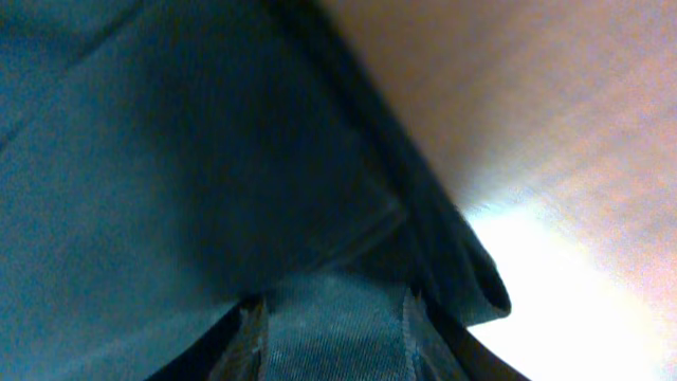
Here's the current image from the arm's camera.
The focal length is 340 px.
is the gripper right of the garment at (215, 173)
Answer:
yes
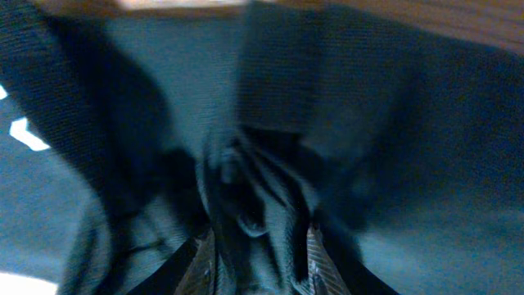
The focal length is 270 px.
is the gripper right of the garment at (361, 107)
Answer:
no
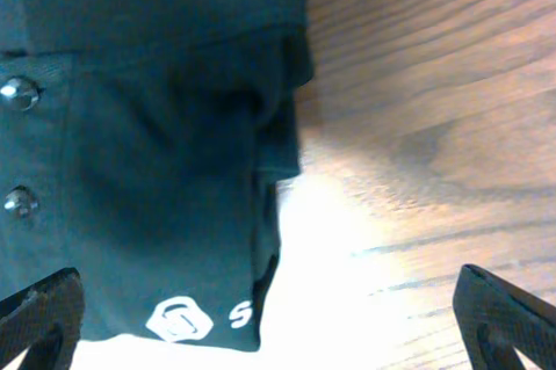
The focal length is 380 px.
is the gripper right of the garment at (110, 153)
Answer:
yes
